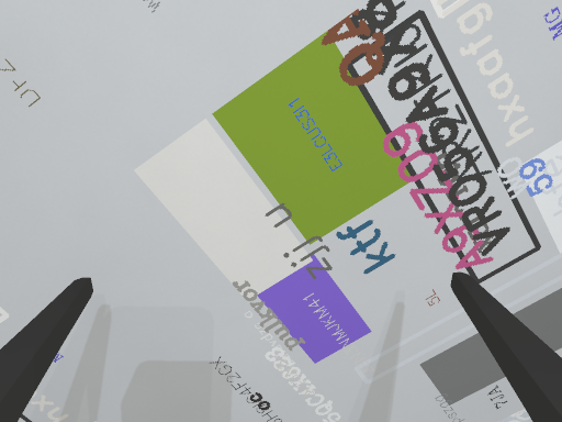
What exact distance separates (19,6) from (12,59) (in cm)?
1.3

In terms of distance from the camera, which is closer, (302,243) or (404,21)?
(404,21)

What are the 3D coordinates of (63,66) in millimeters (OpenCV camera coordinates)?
(-55, -37, 115)

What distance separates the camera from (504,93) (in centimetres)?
12.3

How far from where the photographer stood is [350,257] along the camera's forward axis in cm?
14.1

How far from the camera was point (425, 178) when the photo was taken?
0.132m

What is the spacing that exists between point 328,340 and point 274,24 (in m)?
0.100

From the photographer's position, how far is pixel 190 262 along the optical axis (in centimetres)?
13.8

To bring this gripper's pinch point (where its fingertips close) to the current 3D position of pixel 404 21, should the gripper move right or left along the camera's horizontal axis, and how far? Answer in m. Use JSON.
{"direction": "right", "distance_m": 0.033}

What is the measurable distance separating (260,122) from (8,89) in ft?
0.215

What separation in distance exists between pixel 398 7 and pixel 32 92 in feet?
0.316

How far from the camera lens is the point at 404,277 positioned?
5.69 inches

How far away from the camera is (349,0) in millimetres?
112

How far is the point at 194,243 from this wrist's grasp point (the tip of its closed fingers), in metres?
0.034

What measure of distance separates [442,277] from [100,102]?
0.377 ft

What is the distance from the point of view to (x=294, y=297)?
0.145 metres

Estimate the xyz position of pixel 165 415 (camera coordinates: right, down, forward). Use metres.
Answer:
(-0.042, 0.074, 0.162)

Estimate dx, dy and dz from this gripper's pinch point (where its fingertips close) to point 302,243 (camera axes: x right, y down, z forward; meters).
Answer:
(0.009, -0.008, 0.025)

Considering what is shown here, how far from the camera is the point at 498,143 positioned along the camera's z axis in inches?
5.06

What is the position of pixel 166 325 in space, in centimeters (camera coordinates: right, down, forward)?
(-3.7, 3.7, 14.7)

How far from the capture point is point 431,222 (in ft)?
0.451

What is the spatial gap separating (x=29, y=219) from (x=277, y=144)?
7.5cm
